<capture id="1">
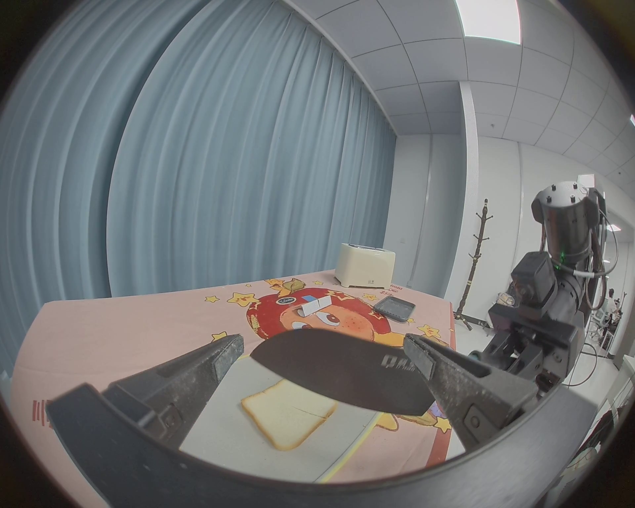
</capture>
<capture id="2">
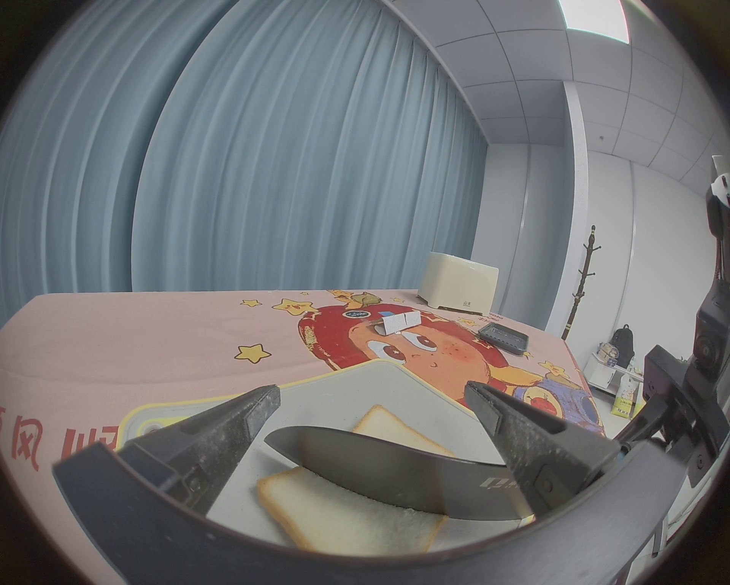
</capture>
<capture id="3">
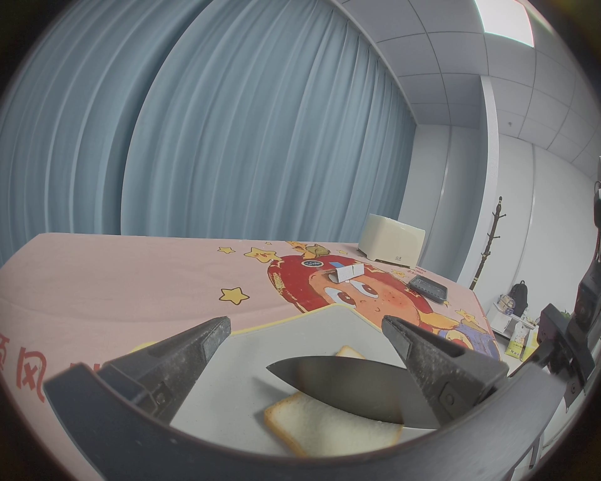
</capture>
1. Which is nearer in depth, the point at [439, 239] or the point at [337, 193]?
The point at [337, 193].
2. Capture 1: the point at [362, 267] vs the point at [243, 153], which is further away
The point at [243, 153].
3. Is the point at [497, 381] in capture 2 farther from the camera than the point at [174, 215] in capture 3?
No.
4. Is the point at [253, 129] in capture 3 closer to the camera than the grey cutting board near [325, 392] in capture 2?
No.
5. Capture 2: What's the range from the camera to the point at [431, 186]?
1539 mm.
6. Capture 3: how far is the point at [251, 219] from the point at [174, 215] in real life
421 mm.
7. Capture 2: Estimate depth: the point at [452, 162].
1688 mm.
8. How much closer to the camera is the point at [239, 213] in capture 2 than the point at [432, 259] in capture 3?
1388 mm.
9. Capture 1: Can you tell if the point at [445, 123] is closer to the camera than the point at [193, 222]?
No.
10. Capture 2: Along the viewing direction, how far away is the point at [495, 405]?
65 mm.
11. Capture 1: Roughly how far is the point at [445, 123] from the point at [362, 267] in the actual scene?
2870 mm.
